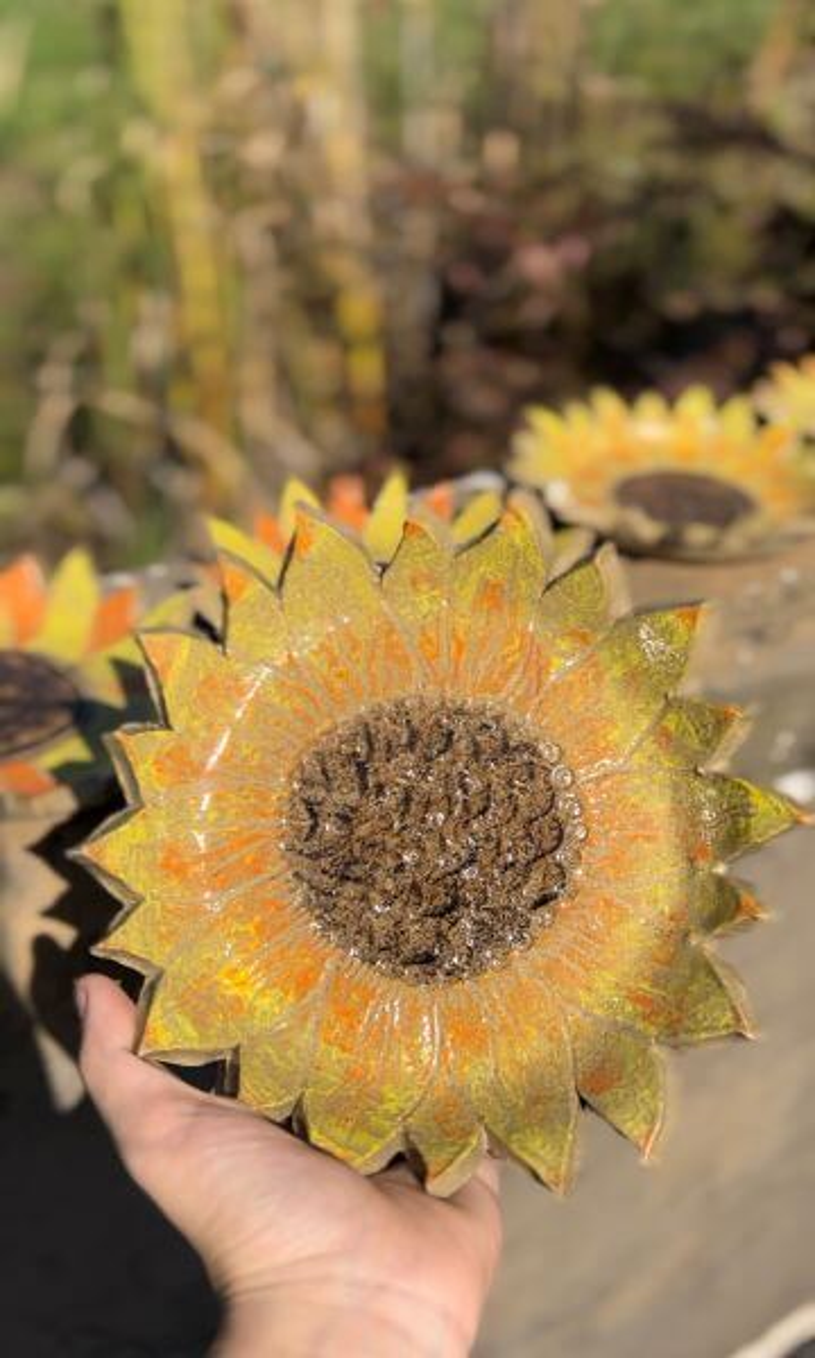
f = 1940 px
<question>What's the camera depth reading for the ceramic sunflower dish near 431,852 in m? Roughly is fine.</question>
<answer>0.46 meters.</answer>
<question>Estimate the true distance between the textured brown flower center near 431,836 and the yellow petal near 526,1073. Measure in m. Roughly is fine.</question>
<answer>0.06 meters.</answer>
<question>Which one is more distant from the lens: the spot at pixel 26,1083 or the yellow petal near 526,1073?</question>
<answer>The spot at pixel 26,1083.</answer>
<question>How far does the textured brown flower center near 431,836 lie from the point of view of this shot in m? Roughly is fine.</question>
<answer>0.46 meters.</answer>
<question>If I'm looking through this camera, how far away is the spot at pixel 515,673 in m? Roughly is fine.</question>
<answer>0.49 meters.</answer>
